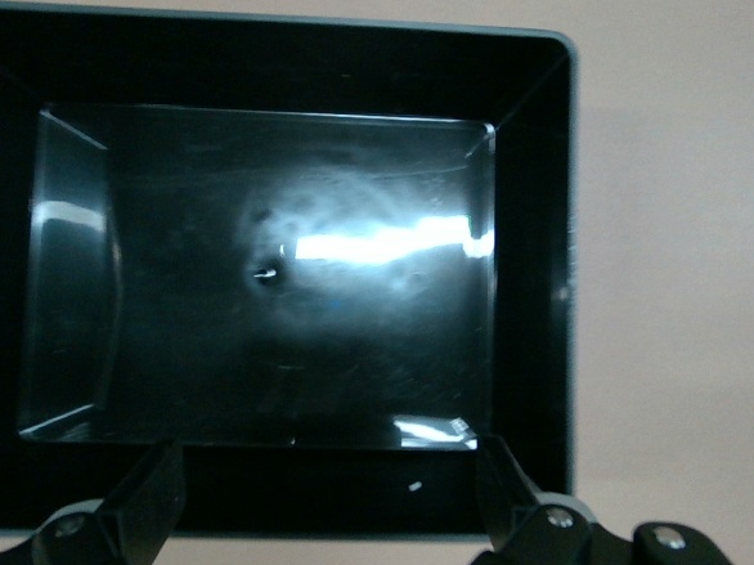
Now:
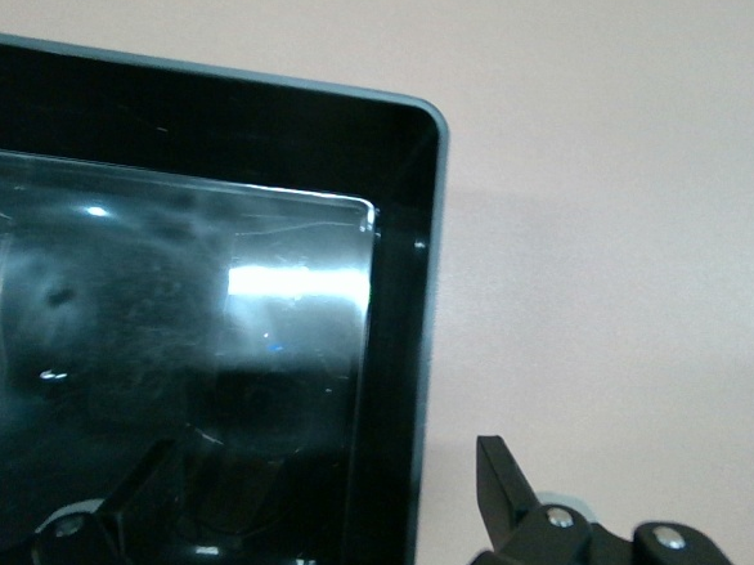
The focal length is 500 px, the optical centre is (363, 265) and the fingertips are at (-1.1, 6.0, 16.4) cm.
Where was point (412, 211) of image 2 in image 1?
[542, 132]
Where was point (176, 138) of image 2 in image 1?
[353, 82]
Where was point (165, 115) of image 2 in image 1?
[353, 63]
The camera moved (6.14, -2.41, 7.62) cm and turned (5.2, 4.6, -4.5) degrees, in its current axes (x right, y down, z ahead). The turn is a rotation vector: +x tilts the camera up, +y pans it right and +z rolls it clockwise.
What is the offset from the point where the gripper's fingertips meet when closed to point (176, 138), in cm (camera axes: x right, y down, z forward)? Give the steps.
In image 1: (353, 82)
Lens distortion: small
Corrected for the turn = (353, 82) rotated by (-5.2, -4.6, 4.5) degrees = (326, 130)
Disparity in x = 326 - 176 = 150 px
Pixels from centre = 326 - 363 = -37 px
Depth = (focal length * move right - pixels from centre * move ahead) / disparity = (500 * 6.14 - (-37) * 7.62) / 150 = (3070 - (-281.94)) / 150 = 3351.94 / 150 = 22.3 cm
Right of the camera = (x - centre x) * depth / focal length = (176 - 363) * 22.3 / 500 = -8.3 cm
Down from the camera = (y - centre y) * depth / focal length = (138 - 265) * 22.3 / 500 = -5.7 cm
Offset = (right, down, depth) - fingertips = (-8.3, -5.7, 22.3) - (-1.1, 6.0, 16.4) = (-7.2, -11.7, 5.9) cm
Between the fingers? no
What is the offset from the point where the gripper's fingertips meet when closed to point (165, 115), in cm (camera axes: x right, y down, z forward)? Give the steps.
In image 1: (353, 63)
Lens distortion: small
Corrected for the turn = (353, 63) rotated by (-5.2, -4.6, 4.5) degrees = (327, 112)
Disparity in x = 327 - 165 = 162 px
Pixels from centre = 327 - 363 = -36 px
Depth = (focal length * move right - pixels from centre * move ahead) / disparity = (500 * 6.14 - (-36) * 7.62) / 162 = (3070 - (-274.32)) / 162 = 3344.32 / 162 = 20.6 cm
Right of the camera = (x - centre x) * depth / focal length = (165 - 363) * 20.6 / 500 = -8.2 cm
Down from the camera = (y - centre y) * depth / focal length = (115 - 265) * 20.6 / 500 = -6.2 cm
Offset = (right, down, depth) - fingertips = (-8.2, -6.2, 20.6) - (-1.1, 6.0, 16.4) = (-7.1, -12.2, 4.2) cm
Between the fingers? no
